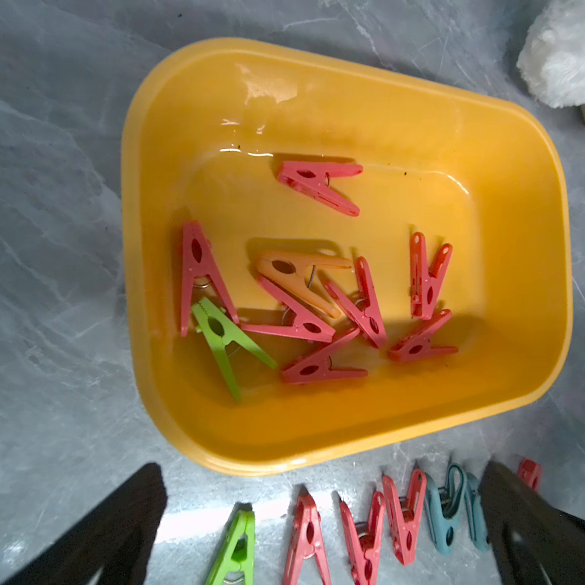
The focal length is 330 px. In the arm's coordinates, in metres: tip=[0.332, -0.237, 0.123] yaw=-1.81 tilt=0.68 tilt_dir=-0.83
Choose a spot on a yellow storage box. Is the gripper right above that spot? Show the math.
Yellow storage box: at (139, 202)
Spot straight below the gripper: (264, 410)
Error right in the picture ≈ -0.055 m
Error up in the picture ≈ 0.083 m
Picture right, in the arm's axes = (cos(yaw), sin(yaw)) = (cos(-1.81), sin(-1.81)) = (-0.237, -0.972)
Picture up, in the arm's axes = (-sin(yaw), cos(yaw)) = (0.972, -0.237)
Move = error right · picture right + error up · picture up = -0.055 · (-0.237, -0.972) + 0.083 · (0.972, -0.237) = (0.094, 0.034) m
Goal = tip + move = (0.332, -0.237) + (0.094, 0.034) = (0.426, -0.203) m
Distance to move = √(0.094² + 0.034²) = 0.100 m
Lined up (within 0.02 m)? 0.100 ≥ 0.02, so no
